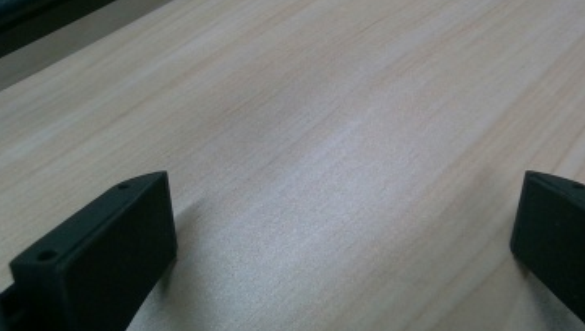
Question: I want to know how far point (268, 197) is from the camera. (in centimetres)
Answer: Estimated at 12.8 centimetres.

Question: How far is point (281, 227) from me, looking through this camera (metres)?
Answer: Roughly 0.123 metres from the viewpoint.

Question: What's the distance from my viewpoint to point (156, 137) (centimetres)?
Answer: Roughly 14.1 centimetres.

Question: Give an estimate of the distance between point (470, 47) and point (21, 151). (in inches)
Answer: I'd say 7.7 inches.

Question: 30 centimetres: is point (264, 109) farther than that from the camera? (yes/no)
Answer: no

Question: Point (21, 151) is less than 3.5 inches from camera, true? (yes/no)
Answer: no

